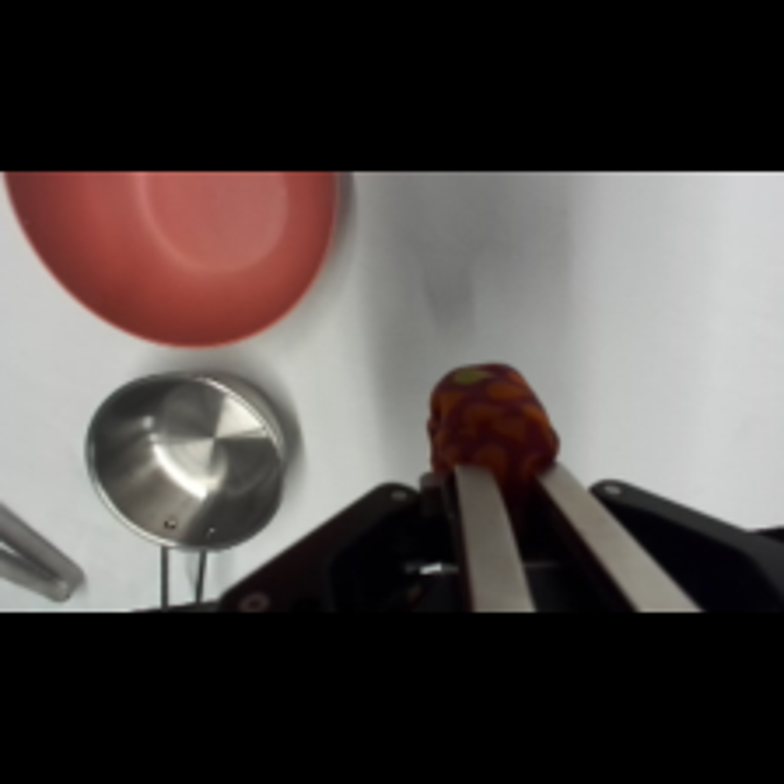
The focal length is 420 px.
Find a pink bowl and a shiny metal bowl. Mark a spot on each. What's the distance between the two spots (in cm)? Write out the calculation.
Pink bowl: pixel (194, 260), depth: about 28.4 cm
Shiny metal bowl: pixel (183, 460), depth: about 33.2 cm
Offset across the image: about 14.5 cm
Depth offset = 33.2 - 28.4 = 4.8 cm
Distance = sqrt(offset across the image^2 + depth offset^2) = sqrt(14.5^2 + 4.8^2) = 15.3 cm
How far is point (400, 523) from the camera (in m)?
0.105
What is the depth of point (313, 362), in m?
0.310
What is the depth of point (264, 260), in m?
0.284
